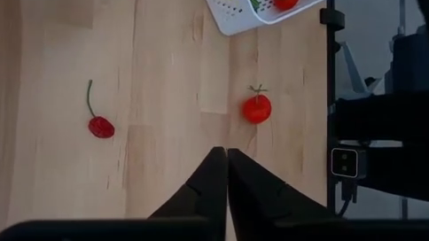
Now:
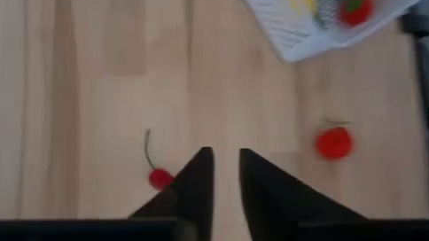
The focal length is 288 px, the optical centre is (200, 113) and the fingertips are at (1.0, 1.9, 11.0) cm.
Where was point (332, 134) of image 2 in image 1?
[255, 101]
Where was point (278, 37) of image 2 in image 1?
[218, 10]
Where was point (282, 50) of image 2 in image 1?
[220, 23]
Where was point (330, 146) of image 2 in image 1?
[252, 112]
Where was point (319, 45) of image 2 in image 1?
[252, 22]
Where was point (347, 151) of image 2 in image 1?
[266, 117]
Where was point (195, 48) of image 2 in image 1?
[142, 10]
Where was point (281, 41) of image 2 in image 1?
[220, 14]
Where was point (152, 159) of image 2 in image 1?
[93, 108]
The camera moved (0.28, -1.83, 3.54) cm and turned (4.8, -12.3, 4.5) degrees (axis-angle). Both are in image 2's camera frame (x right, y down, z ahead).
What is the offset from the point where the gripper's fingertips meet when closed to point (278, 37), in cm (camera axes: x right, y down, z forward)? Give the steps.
Match in image 1: (218, 10)
Lens distortion: small
Without the rotation = (218, 10) rotated by (-4.8, 12.3, -4.5) degrees = (273, 30)
Disparity in y = 30 − 37 = -7 px, too small to triangulate
Estimated depth ≈ 32.6 cm
Right of the camera = (x − centre x) × depth / focal length = (278 − 200) × 32.6 / 288 = 8.8 cm
Down from the camera = (y − centre y) × depth / focal length = (37 − 113) × 32.6 / 288 = -8.6 cm
From the fingertips = (right, down, depth) − fingertips = (8.8, -8.6, 32.6) − (1.0, 1.9, 11.0) = (7.8, -10.5, 21.6) cm
Between the fingers? no
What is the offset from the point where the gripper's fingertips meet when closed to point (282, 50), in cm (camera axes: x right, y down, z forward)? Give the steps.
Match in image 1: (220, 23)
Lens distortion: small
Without the rotation = (220, 23) rotated by (-4.8, 12.3, -4.5) degrees = (276, 42)
Disparity in y = 42 − 50 = -8 px, too small to triangulate
Estimated depth ≈ 33.6 cm
Right of the camera = (x − centre x) × depth / focal length = (282 − 200) × 33.6 / 288 = 9.6 cm
Down from the camera = (y − centre y) × depth / focal length = (50 − 113) × 33.6 / 288 = -7.4 cm
From the fingertips = (right, down, depth) − fingertips = (9.6, -7.4, 33.6) − (1.0, 1.9, 11.0) = (8.6, -9.3, 22.6) cm
Between the fingers? no
